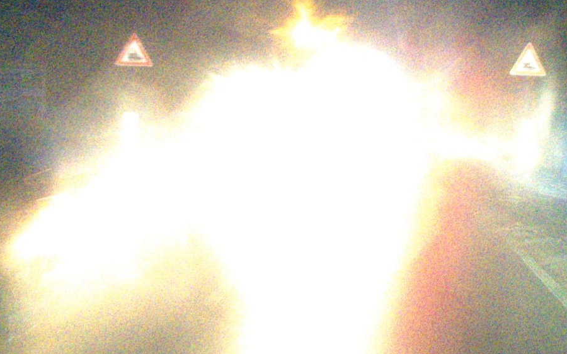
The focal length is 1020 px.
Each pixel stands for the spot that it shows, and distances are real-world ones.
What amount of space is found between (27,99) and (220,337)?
1980cm

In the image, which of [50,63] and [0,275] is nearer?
[0,275]

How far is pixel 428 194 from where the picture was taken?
79.9 ft

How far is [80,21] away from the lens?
24423 mm

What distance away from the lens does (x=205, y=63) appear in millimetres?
24887

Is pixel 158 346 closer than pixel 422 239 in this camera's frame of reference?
Yes

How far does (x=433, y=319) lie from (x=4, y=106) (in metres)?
20.1

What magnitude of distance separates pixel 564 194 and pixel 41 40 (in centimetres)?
1238

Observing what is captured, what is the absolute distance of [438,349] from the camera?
23.1ft

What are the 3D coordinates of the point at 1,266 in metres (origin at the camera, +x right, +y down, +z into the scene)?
(-1.59, 0.48, 6.09)

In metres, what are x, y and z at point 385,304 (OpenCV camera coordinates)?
(0.86, 1.02, 8.55)

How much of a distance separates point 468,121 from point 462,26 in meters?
2.17

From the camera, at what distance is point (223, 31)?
978 inches

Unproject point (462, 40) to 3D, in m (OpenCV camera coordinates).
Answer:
(4.28, -3.12, 24.10)

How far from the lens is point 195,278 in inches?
392

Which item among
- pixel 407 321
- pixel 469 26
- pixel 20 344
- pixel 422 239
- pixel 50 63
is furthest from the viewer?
pixel 50 63

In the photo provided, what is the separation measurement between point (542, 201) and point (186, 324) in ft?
57.9

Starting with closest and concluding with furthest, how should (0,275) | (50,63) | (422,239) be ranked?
(0,275), (422,239), (50,63)

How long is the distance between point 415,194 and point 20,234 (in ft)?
60.6

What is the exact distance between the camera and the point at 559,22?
23593mm

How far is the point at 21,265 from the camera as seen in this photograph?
6365 millimetres

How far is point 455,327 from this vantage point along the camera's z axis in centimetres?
761

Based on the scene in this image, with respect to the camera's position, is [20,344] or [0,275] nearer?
[0,275]
